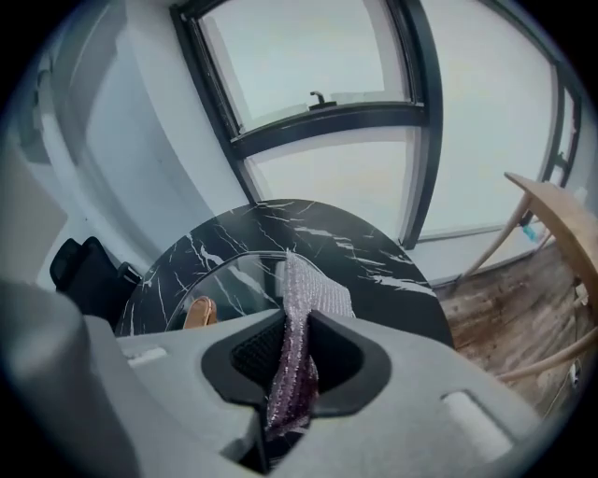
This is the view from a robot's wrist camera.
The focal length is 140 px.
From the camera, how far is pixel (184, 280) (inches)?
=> 10.5 in
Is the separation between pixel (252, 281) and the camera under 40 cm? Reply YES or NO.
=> YES
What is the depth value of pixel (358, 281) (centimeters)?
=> 17.1 cm
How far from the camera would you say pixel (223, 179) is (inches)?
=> 21.3 in
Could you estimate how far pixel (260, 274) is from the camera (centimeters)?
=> 22.6 cm
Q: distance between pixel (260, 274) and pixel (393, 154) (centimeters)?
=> 78.0 cm
